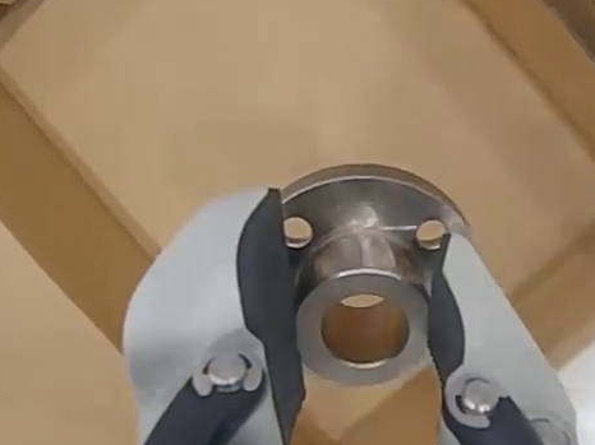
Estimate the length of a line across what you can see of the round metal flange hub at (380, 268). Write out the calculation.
Physical size ≈ 5.1 cm
Endpoints: (370, 164), (392, 380)
Size in the image = √((392 − 370)² + (380 − 164)²) = 217 px
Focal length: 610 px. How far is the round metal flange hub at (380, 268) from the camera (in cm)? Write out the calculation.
Distance from the camera = focal length × physical size / size in the image = 610 × 5.1 / 217 = 14.3 cm
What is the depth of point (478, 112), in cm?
28.4
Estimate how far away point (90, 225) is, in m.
0.286
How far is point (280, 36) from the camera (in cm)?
29.0
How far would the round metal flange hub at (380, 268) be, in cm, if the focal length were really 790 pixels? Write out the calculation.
Distance from the camera = focal length × physical size / size in the image = 790 × 5.1 / 217 = 18.6 cm
